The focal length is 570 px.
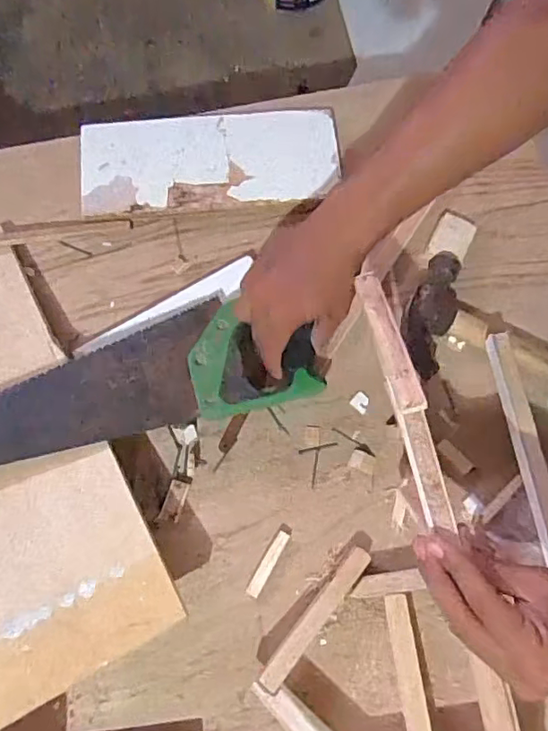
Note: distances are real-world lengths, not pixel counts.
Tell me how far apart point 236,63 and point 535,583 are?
64.49 inches

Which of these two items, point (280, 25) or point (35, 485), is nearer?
point (35, 485)

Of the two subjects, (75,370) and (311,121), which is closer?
(75,370)

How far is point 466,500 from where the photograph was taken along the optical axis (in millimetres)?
546

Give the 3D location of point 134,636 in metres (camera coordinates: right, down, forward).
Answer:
(-0.109, 0.212, 0.442)

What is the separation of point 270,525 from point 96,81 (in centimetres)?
145.6

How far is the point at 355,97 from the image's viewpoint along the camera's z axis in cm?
68.1

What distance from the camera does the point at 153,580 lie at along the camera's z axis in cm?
46.3

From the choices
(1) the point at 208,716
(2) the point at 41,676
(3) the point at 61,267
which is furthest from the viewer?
(3) the point at 61,267

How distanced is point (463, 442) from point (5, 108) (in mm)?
1516

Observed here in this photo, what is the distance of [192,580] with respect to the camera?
524 millimetres

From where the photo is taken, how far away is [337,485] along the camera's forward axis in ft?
1.807

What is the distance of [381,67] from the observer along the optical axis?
152.5cm

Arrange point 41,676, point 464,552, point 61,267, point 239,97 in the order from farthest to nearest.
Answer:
point 239,97, point 61,267, point 41,676, point 464,552

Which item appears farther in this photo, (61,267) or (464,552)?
(61,267)

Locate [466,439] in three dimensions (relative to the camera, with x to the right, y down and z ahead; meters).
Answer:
(0.192, 0.074, 0.566)

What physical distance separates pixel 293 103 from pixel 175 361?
358mm

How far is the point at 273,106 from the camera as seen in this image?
0.675 meters

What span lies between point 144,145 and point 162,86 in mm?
1111

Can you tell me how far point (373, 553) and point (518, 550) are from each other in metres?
0.128

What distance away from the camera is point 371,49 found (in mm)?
1491

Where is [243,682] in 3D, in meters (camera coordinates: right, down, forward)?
(-0.027, 0.280, 0.501)

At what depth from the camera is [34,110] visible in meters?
1.532
